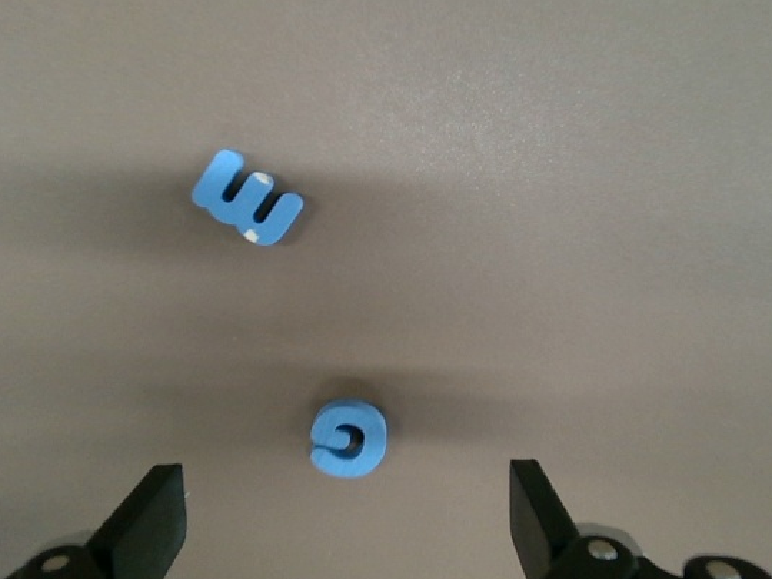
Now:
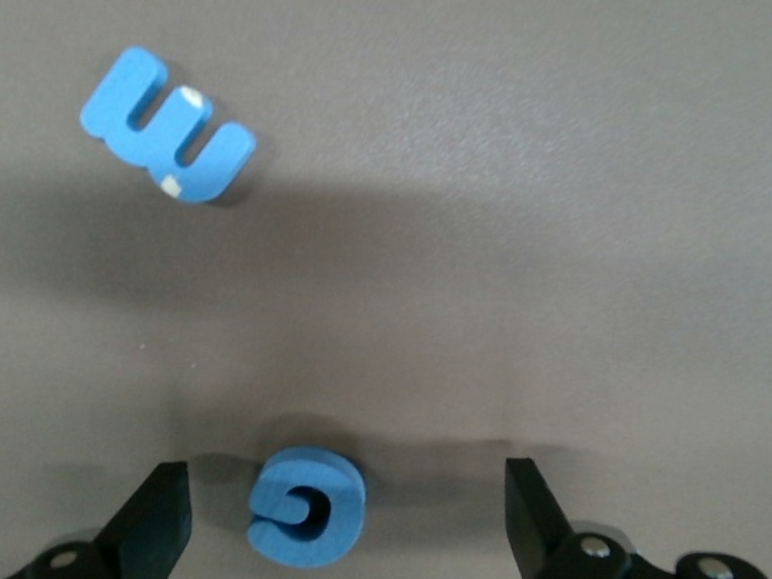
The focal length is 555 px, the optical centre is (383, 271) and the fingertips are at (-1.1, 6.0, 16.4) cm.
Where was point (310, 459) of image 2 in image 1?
[350, 406]
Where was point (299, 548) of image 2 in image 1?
[344, 464]
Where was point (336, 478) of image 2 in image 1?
[367, 418]
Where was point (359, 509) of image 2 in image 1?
[383, 438]
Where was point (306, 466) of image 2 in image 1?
[347, 411]
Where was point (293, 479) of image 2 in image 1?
[339, 420]
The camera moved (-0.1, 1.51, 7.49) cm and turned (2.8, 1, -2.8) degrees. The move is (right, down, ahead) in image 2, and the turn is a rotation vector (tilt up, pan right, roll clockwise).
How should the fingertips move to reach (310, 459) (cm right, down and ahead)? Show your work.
Same point in image 1: (350, 406)
Lens distortion: small
With the camera's turn undone = (350, 406) rotated by (-2.8, -1, 2.8) degrees = (332, 433)
Shift in y = 433 - 459 = -26 px
Pixels from centre = 433 - 271 = 162 px
Depth = (focal length * move down - pixels from centre * move ahead) / shift = (555 * 1.51 - 162 * 7.49) / (-26) = (838.05 - 1213.38) / (-26) = -375.33 / (-26) = 14.4 cm
Right of the camera = (x - centre x) * depth / focal length = (310 - 383) * 14.4 / 555 = -1.9 cm
Down from the camera = (y - centre y) * depth / focal length = (459 - 271) * 14.4 / 555 = 4.9 cm
From the fingertips = (right, down, depth) - fingertips = (-1.9, 4.9, 14.4) - (-1.1, 6.0, 16.4) = (-0.8, -1.1, -2.0) cm
Is that point where the fingertips would close? maybe
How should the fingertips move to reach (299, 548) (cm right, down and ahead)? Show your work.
Same point in image 1: (344, 464)
Lens distortion: small
With the camera's turn undone = (344, 464) rotated by (-2.8, -1, 2.8) degrees = (323, 493)
Shift in y = 493 - 548 = -55 px
Pixels from centre = 493 - 271 = 222 px
Depth = (focal length * move down - pixels from centre * move ahead) / shift = (555 * 1.51 - 222 * 7.49) / (-55) = (838.05 - 1662.78) / (-55) = -824.73 / (-55) = 15.0 cm
Right of the camera = (x - centre x) * depth / focal length = (299 - 383) * 15.0 / 555 = -2.3 cm
Down from the camera = (y - centre y) * depth / focal length = (548 - 271) * 15.0 / 555 = 7.5 cm
From the fingertips = (right, down, depth) - fingertips = (-2.3, 7.5, 15.0) - (-1.1, 6.0, 16.4) = (-1.2, 1.5, -1.4) cm
Is that point where the fingertips would close? maybe
